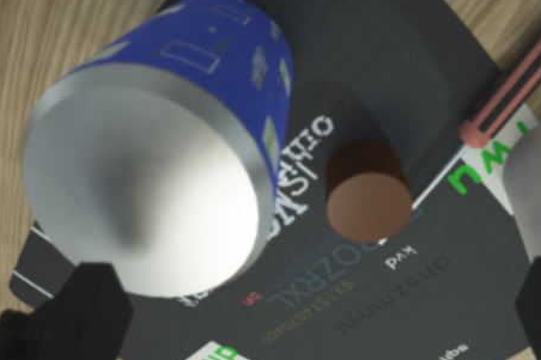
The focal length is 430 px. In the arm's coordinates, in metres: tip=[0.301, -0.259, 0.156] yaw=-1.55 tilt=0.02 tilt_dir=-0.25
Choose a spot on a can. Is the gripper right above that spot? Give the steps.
Can: pixel (165, 148)
Where the gripper would land: (319, 96)
Offset right in the picture ≈ -0.035 m
Offset up in the picture ≈ 0.032 m, ignoring height (the point only appears below the landing spot because of the viewpoint)
Picture right, in the arm's axes = (cos(yaw), sin(yaw)) = (cos(-1.55), sin(-1.55)) = (0.021, -1.000)
Picture up, in the arm's axes = (-sin(yaw), cos(yaw)) = (1.000, 0.021)
Move = offset right · picture right + offset up · picture up = -0.035 · (0.021, -1.000) + 0.032 · (1.000, 0.021) = (0.031, 0.036) m
Target = tip + move = (0.301, -0.259) + (0.031, 0.036) = (0.332, -0.223) m
Distance to move = √(0.031² + 0.036²) = 0.048 m
Lined up (within 0.02 m)? 0.048 ≥ 0.02, so no
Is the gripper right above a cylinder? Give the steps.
Cylinder: pixel (366, 191)
Where the gripper would land: (319, 96)
Offset right in the picture ≈ 0.020 m
Offset up in the picture ≈ -0.033 m
Picture right, in the arm's axes = (cos(yaw), sin(yaw)) = (cos(-1.55), sin(-1.55)) = (0.021, -1.000)
Picture up, in the arm's axes = (-sin(yaw), cos(yaw)) = (1.000, 0.021)
Move = offset right · picture right + offset up · picture up = 0.020 · (0.021, -1.000) + (-0.033) · (1.000, 0.021) = (-0.033, -0.021) m
Target = tip + move = (0.301, -0.259) + (-0.033, -0.021) = (0.268, -0.280) m
Distance to move = √((-0.033)² + (-0.021)²) = 0.039 m
Lined up (within 0.02 m)? 0.039 ≥ 0.02, so no
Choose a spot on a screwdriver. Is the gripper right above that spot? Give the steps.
Screwdriver: pixel (506, 95)
Where the gripper would land: (319, 96)
Offset right in the picture ≈ 0.086 m
Offset up in the picture ≈ 0.009 m
Picture right, in the arm's axes = (cos(yaw), sin(yaw)) = (cos(-1.55), sin(-1.55)) = (0.021, -1.000)
Picture up, in the arm's axes = (-sin(yaw), cos(yaw)) = (1.000, 0.021)
Move = offset right · picture right + offset up · picture up = 0.086 · (0.021, -1.000) + 0.009 · (1.000, 0.021) = (0.011, -0.086) m
Target = tip + move = (0.301, -0.259) + (0.011, -0.086) = (0.312, -0.345) m
Distance to move = √(0.011² + (-0.086)²) = 0.087 m
Lined up (within 0.02 m)? 0.087 ≥ 0.02, so no
